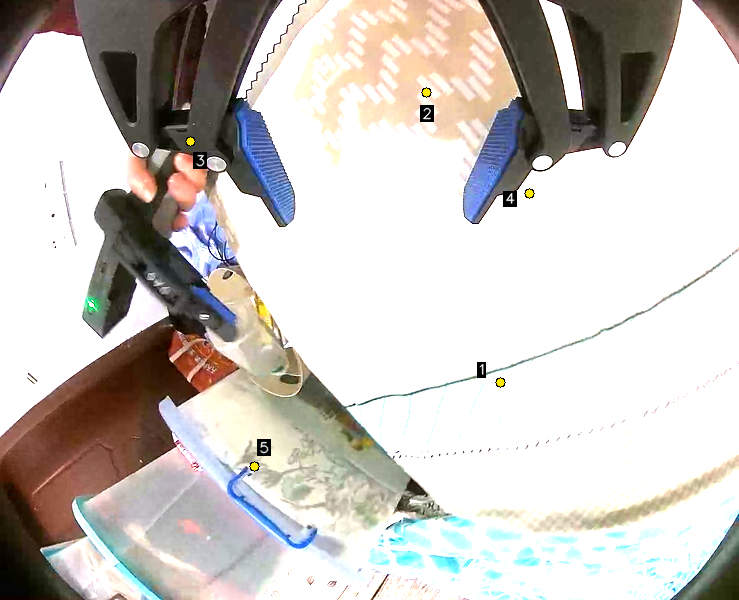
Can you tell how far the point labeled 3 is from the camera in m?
0.061

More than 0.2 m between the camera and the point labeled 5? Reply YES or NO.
YES

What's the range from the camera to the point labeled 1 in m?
0.181

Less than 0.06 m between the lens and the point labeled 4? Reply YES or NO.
NO

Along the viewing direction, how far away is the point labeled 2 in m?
0.123

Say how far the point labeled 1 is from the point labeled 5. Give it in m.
0.376

